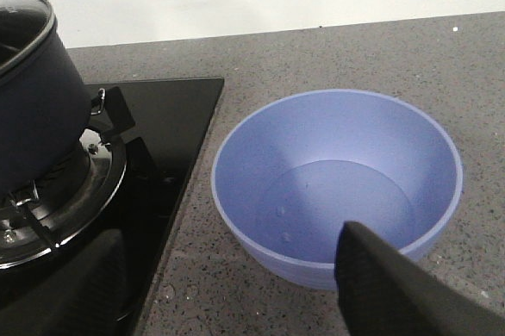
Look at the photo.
The side offset from the fingertips to the light blue bowl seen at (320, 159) works out to 0.07 metres to the right.
The along-axis distance from the fingertips to the light blue bowl works out to 0.21 metres.
